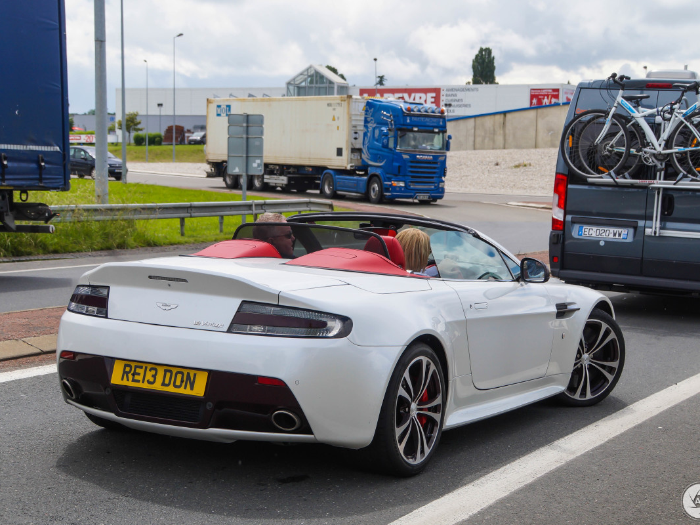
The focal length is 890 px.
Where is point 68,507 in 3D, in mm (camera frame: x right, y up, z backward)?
(-1195, -1041, -3775)

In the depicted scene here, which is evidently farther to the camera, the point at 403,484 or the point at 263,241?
the point at 263,241

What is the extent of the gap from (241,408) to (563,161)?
278 inches

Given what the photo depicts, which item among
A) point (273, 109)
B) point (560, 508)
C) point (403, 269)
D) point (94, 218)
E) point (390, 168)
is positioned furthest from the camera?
point (273, 109)

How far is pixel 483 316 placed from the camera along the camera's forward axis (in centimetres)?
481

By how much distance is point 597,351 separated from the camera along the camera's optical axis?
19.8 feet

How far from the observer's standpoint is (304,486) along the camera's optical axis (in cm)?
416

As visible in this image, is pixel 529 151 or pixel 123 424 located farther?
pixel 529 151

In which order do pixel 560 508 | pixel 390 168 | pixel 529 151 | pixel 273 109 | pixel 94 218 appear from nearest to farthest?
pixel 560 508
pixel 94 218
pixel 390 168
pixel 273 109
pixel 529 151

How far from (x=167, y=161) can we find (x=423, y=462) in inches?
2846

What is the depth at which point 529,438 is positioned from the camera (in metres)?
5.15

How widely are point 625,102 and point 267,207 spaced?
39.5ft

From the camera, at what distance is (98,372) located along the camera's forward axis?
13.6ft

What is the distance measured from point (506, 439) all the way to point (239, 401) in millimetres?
1926

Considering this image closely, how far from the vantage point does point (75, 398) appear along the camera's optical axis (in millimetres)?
4321

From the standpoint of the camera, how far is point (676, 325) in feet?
31.9

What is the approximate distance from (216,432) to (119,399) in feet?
1.72

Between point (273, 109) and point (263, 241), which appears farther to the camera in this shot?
point (273, 109)

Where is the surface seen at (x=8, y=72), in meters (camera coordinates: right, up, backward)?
(-4.45, 2.47, -11.57)

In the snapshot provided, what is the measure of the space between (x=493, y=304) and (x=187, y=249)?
12.5 m

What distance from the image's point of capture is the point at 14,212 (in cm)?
1227

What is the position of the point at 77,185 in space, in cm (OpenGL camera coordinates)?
(-872, 247, -2846)

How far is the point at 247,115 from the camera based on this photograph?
15.9m
